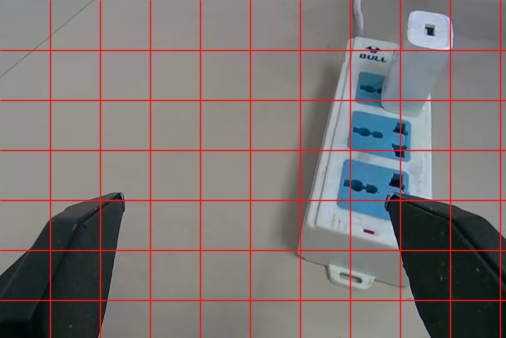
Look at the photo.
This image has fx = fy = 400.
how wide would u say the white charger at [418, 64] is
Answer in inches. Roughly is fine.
1 in
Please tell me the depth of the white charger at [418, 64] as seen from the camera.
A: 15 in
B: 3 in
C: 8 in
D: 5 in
C
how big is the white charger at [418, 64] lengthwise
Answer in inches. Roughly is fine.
2 in
